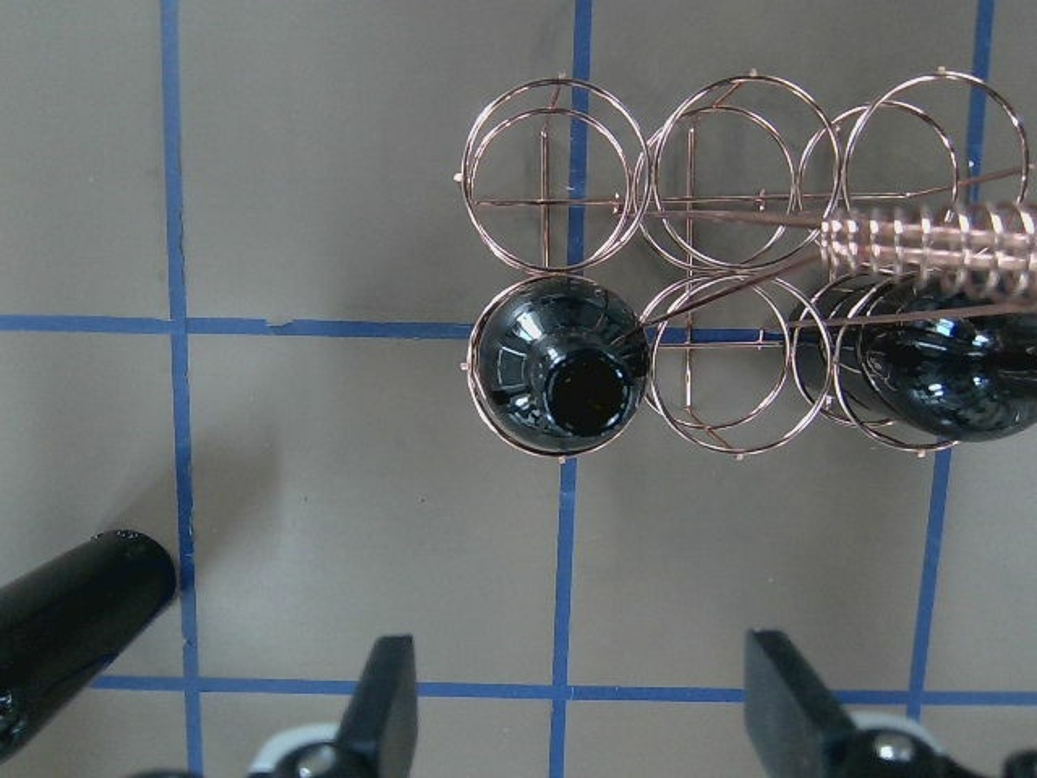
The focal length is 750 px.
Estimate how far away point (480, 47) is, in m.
0.44
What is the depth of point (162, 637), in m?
0.49
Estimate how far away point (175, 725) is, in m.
0.50
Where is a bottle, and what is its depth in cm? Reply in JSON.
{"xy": [559, 357], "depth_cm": 21.4}
